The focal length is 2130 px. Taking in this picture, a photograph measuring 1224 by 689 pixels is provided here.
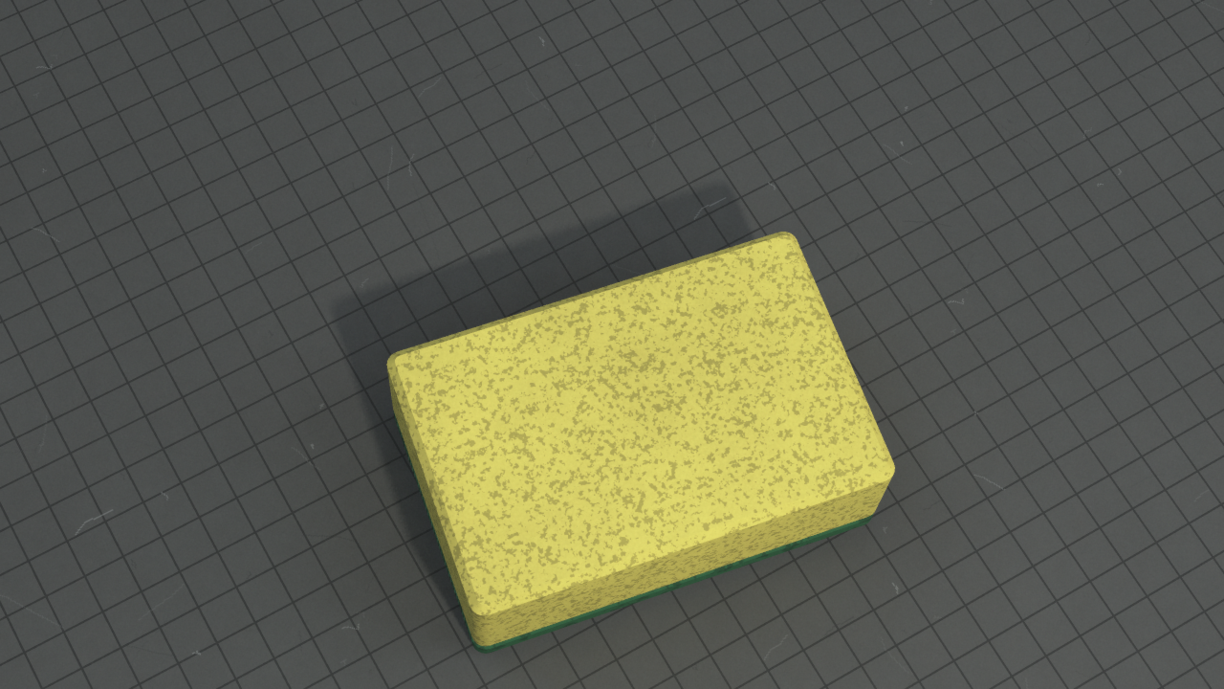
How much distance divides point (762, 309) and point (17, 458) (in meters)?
0.192

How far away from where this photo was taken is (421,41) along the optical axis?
591mm

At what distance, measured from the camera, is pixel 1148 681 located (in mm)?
529

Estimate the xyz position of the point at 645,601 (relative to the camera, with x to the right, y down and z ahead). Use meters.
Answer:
(0.008, 0.064, 0.532)

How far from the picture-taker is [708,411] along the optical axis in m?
0.512

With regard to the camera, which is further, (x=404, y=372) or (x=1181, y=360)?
(x=1181, y=360)

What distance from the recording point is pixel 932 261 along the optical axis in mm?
572

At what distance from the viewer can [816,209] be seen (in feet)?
1.891

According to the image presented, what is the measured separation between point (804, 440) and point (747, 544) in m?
0.029

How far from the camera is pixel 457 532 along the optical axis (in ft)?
1.632

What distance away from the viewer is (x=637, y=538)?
0.499 m

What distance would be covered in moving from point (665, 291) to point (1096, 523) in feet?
0.418

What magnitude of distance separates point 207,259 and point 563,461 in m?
0.122

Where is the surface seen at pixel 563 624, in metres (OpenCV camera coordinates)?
(-0.012, 0.069, 0.524)

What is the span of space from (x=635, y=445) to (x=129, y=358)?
139mm

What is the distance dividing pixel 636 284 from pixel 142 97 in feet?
0.509

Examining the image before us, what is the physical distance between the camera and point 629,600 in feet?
1.726

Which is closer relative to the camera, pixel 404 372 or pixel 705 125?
pixel 404 372

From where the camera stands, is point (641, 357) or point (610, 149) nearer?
point (641, 357)

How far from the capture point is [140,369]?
1.804 ft

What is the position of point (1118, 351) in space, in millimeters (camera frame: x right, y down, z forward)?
(134, 2, 564)
